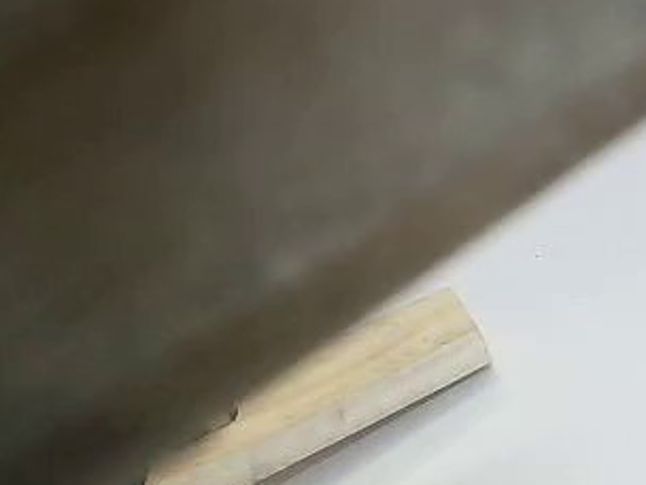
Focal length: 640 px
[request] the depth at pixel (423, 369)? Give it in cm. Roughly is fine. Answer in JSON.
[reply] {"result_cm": 25}
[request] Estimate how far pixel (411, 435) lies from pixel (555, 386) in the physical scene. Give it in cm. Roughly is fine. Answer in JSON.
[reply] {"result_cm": 6}
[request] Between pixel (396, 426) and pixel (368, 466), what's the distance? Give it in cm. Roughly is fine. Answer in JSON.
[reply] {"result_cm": 2}
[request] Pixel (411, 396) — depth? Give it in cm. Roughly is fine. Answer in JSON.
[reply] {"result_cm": 25}
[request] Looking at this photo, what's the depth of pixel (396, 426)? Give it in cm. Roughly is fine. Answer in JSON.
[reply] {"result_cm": 25}
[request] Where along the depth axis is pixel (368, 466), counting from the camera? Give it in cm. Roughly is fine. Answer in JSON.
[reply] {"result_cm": 24}
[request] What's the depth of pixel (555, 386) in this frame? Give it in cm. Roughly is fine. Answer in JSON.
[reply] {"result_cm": 23}
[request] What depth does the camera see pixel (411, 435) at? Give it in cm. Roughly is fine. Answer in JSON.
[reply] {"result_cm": 24}
